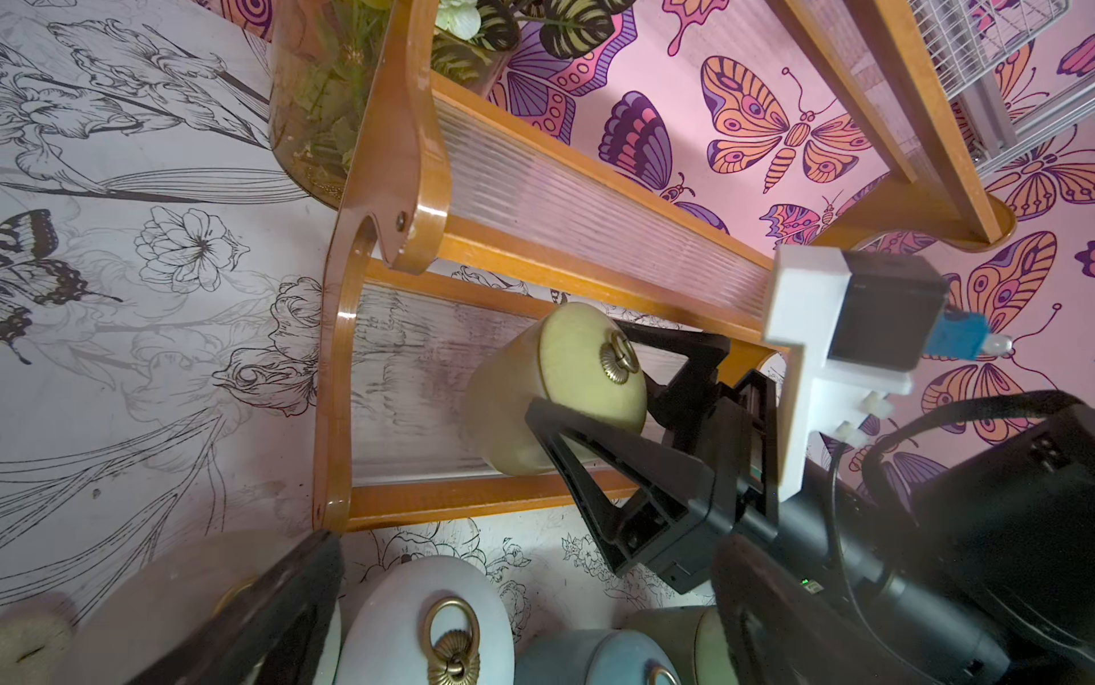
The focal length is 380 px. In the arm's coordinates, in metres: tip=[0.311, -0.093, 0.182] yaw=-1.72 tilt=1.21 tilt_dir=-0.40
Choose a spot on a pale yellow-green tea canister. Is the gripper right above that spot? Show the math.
Pale yellow-green tea canister: at (563, 380)
Going straight down, the gripper lands at: (406, 594)
Error right in the picture ≈ 0.043 m
Error up in the picture ≈ 0.080 m
Picture right, in the arm's axes = (cos(yaw), sin(yaw)) = (cos(-1.72), sin(-1.72)) = (-0.149, -0.989)
Picture up, in the arm's axes = (-sin(yaw), cos(yaw)) = (0.989, -0.149)
Move = error right · picture right + error up · picture up = 0.043 · (-0.149, -0.989) + 0.080 · (0.989, -0.149) = (0.073, -0.054) m
Goal = tip + move = (0.311, -0.093) + (0.073, -0.054) = (0.384, -0.147) m
Length of the move = √(0.073² + (-0.054)²) = 0.091 m
Lined up (within 0.02 m)? 0.091 ≥ 0.02, so no
